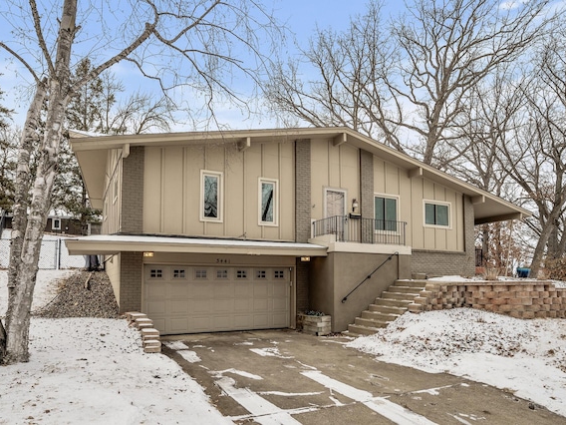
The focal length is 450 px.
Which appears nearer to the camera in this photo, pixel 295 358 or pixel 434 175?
pixel 295 358

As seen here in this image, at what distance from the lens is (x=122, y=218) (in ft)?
36.1

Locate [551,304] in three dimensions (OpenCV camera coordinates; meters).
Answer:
(7.34, 2.52, 12.30)

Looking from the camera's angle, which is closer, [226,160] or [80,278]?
[226,160]

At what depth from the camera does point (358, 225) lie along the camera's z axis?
14.2 metres

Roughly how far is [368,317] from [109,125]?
20.0m

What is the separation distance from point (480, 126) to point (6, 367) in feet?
80.1

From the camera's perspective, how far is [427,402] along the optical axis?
6.36m

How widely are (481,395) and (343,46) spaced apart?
71.0 ft

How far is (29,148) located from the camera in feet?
23.6

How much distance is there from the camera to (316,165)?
45.6 ft

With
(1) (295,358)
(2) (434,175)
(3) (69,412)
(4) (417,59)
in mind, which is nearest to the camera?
(3) (69,412)

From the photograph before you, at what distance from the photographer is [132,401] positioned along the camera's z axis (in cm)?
506

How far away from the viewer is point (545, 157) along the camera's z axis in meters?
24.0

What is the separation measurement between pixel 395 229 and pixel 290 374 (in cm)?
821

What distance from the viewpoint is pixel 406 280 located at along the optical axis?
13164 mm

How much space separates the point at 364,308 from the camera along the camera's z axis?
41.6ft

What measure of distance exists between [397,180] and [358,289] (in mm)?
4499

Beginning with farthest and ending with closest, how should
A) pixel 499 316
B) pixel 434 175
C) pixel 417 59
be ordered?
pixel 417 59 → pixel 434 175 → pixel 499 316

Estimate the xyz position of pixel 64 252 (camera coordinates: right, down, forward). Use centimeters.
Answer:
(-1151, 212, 2361)

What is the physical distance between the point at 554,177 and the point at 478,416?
2460 centimetres

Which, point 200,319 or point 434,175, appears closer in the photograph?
point 200,319

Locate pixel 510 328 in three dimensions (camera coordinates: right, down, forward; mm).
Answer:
(5184, 2643, 10246)
